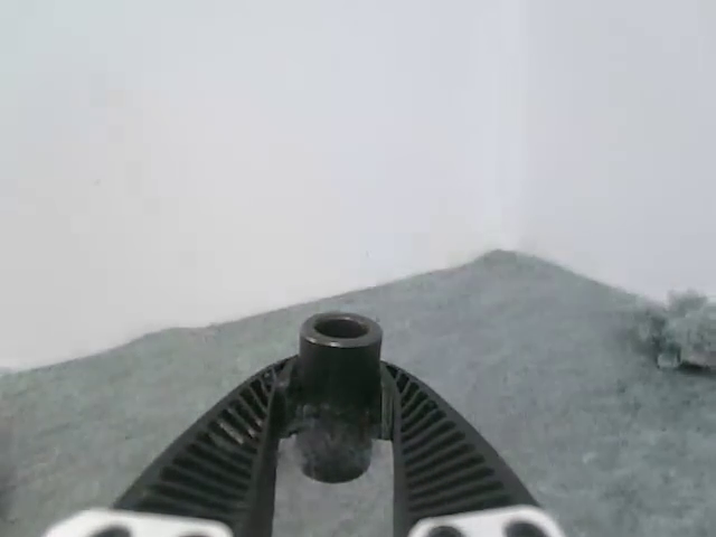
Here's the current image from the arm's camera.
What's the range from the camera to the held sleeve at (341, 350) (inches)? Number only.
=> 4.3
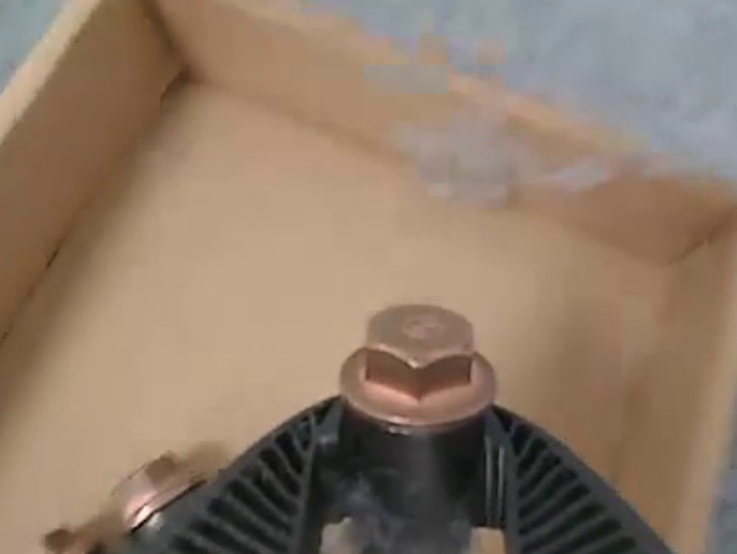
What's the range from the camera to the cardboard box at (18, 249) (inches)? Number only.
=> 7.4
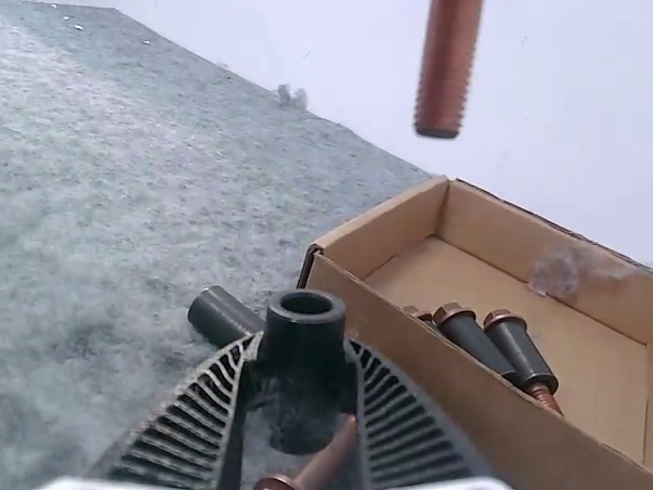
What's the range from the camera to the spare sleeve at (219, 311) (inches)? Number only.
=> 7.3
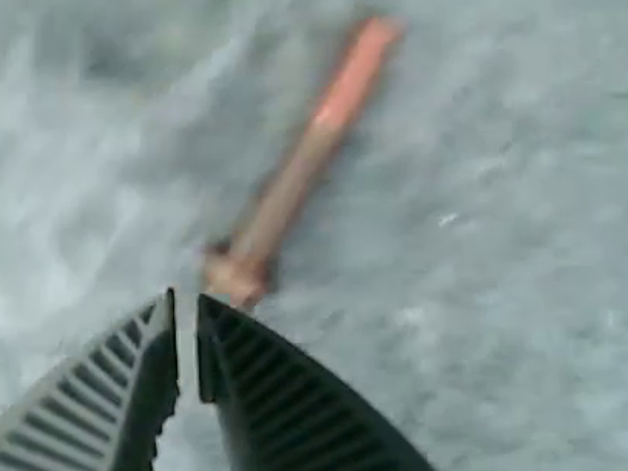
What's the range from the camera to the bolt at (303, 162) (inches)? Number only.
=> 6.2
